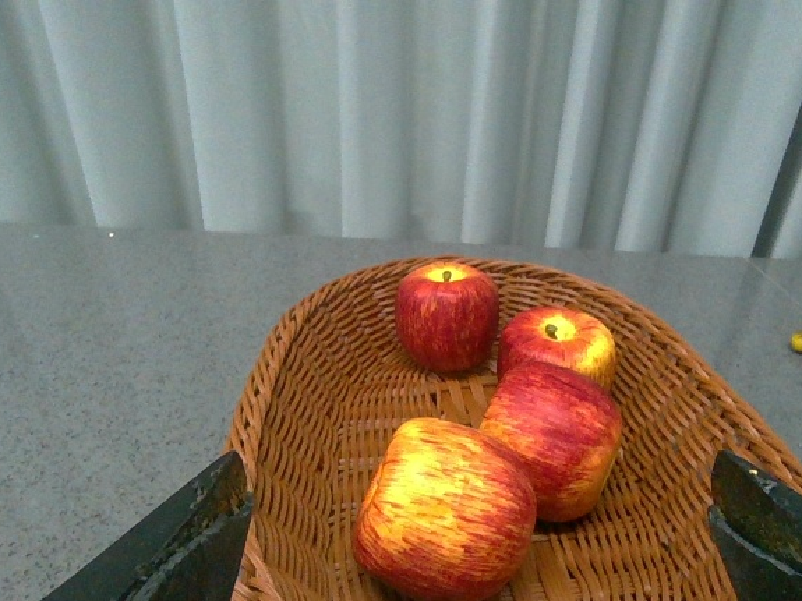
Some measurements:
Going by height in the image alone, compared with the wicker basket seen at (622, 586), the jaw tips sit higher.
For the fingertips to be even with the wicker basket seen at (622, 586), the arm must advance 7.6 cm.
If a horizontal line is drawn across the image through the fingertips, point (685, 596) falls below it.
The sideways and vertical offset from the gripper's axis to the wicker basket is 7.9 cm right and 14.1 cm down.
